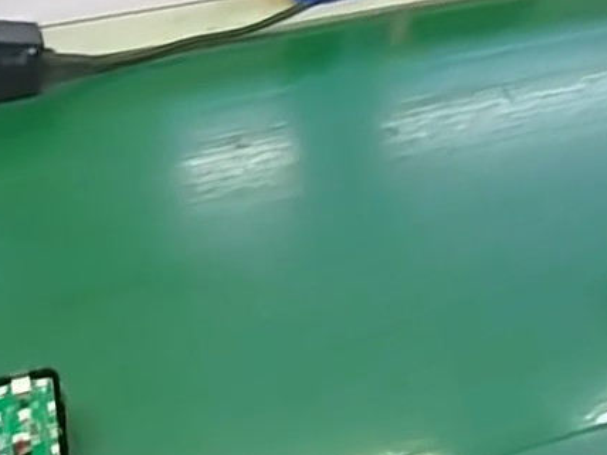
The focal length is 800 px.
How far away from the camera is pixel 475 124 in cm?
62.5

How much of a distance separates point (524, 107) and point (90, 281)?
16.33 inches

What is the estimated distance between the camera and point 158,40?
662 mm

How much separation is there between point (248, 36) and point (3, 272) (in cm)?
30.9

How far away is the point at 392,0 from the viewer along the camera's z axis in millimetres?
731

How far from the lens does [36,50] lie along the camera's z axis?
0.588m

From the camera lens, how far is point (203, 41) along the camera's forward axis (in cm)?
68.1

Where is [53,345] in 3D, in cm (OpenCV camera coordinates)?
(-23.6, 11.1, 74.3)

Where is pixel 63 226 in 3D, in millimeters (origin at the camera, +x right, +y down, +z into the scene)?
(-222, -1, 729)

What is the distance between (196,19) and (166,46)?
0.037 meters

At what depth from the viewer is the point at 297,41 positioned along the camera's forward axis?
752mm

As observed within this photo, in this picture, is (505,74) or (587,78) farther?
(505,74)

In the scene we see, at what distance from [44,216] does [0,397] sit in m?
0.336

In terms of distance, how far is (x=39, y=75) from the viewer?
61.2cm

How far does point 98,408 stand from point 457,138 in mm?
419

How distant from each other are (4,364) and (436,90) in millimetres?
483

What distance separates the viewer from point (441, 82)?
77.6 centimetres

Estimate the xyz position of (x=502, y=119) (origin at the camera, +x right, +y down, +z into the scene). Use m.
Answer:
(0.153, -0.083, 0.631)

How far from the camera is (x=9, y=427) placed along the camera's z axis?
406 mm
